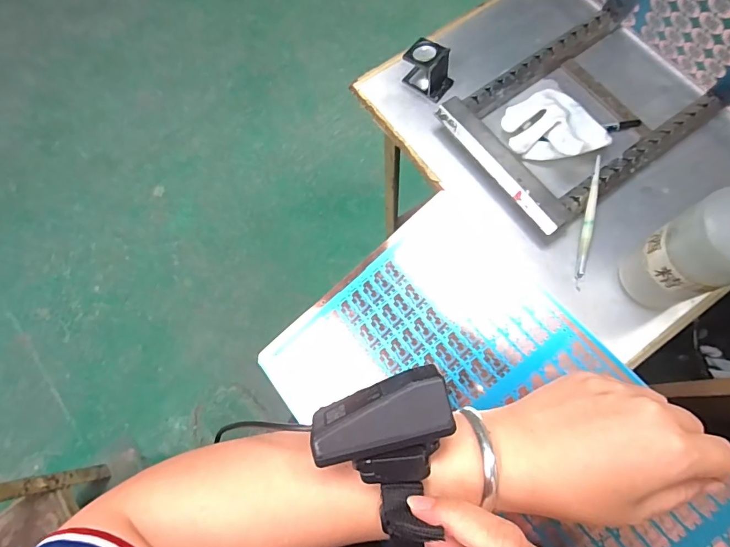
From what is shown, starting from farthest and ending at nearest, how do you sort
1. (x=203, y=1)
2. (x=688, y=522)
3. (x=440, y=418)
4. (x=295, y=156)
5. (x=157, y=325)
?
1. (x=203, y=1)
2. (x=295, y=156)
3. (x=157, y=325)
4. (x=688, y=522)
5. (x=440, y=418)

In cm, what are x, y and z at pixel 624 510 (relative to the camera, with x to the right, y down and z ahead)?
(13.1, 12.0, 21.9)

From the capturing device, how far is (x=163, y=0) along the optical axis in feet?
4.130

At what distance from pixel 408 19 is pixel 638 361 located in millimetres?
1171

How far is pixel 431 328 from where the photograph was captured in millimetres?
391

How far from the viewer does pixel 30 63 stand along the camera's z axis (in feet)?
4.009

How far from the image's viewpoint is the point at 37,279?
104.4cm

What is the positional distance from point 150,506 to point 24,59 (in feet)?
4.921

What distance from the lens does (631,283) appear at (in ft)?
1.452

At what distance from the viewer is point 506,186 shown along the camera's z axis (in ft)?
1.581

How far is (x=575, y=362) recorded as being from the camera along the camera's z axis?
0.352m

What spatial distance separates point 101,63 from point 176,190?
0.472 m

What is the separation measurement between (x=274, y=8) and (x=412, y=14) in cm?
39.9

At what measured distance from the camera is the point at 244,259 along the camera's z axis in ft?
3.401

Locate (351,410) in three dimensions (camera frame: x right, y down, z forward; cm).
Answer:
(-0.7, 6.8, 21.5)

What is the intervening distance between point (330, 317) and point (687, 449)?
28.7cm

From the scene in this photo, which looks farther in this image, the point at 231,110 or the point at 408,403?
the point at 231,110

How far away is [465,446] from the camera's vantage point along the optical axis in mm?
229

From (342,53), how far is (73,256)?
2.880 feet

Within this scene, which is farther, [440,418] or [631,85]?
[631,85]

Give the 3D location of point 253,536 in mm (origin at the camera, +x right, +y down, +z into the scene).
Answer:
(-56, 132, 218)

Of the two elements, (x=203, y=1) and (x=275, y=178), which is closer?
(x=275, y=178)

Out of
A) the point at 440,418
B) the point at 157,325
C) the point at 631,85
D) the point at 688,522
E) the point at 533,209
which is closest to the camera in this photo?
the point at 440,418
